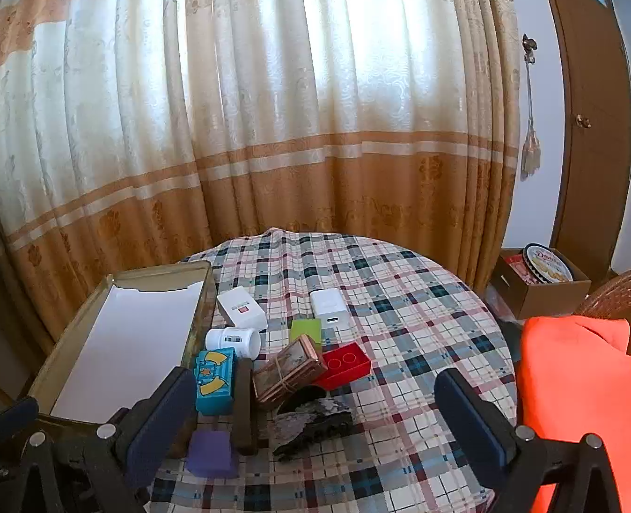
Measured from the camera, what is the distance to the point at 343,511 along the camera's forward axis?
139mm

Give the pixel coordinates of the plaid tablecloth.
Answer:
[405,319]

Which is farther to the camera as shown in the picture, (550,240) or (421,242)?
(550,240)

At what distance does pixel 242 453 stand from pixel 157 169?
71.4 cm

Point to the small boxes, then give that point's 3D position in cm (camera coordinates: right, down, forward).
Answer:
[215,380], at (-9.2, 11.2, 23.5)

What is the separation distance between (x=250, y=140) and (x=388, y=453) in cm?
66.3

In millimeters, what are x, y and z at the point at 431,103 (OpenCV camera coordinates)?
(329, -448, 698)

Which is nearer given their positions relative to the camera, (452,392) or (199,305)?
(452,392)

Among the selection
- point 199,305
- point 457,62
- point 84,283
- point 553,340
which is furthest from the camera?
point 84,283

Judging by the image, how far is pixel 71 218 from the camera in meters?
0.64

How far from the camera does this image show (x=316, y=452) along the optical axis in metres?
0.19

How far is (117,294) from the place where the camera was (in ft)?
1.28

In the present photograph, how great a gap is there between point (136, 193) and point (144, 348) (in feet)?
1.65

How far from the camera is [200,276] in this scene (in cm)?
42.1

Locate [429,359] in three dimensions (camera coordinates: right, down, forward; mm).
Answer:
(117, 103, 264)

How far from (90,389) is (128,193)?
669mm

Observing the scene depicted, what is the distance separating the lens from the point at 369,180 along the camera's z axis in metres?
0.79

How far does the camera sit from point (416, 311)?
336 millimetres

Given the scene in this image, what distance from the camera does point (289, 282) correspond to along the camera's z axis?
423 mm
